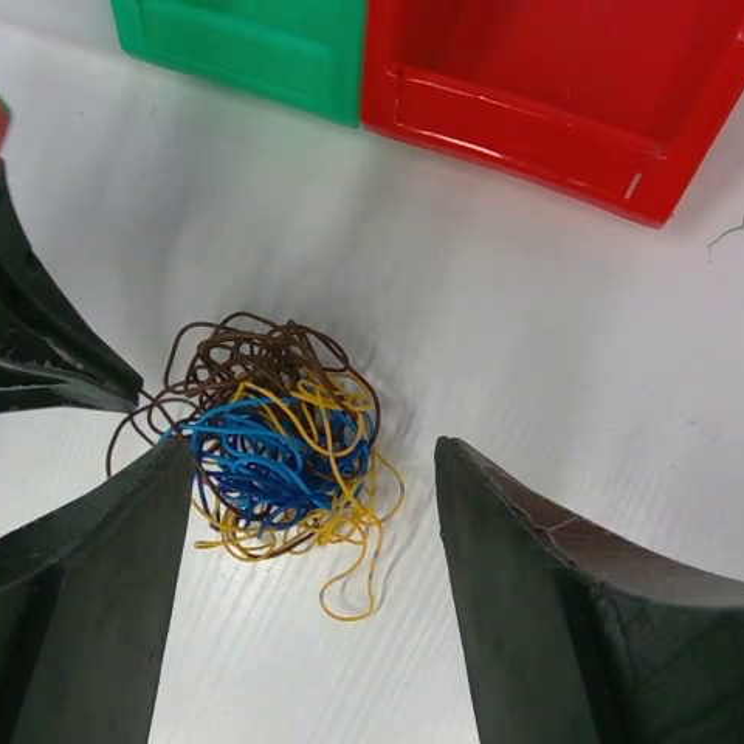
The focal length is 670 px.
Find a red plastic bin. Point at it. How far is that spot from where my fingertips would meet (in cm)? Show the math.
Where the fingertips would meet: pixel (308, 450), depth ≈ 15.0 cm
Red plastic bin: pixel (577, 92), depth ≈ 26.7 cm
Forward = object depth - fingertip depth = 26.7 - 15.0 = 11.7 cm
Right of the fingertips ≈ 10.6 cm
Down from the fingertips ≈ -13.0 cm
Distance = sqrt(forward^2 + right^2 + down^2) = sqrt(11.7^2 + 10.6^2 + (-13.0)^2) = 20.5 cm
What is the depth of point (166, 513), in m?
0.126
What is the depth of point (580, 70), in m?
0.267
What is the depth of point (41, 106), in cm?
35.2
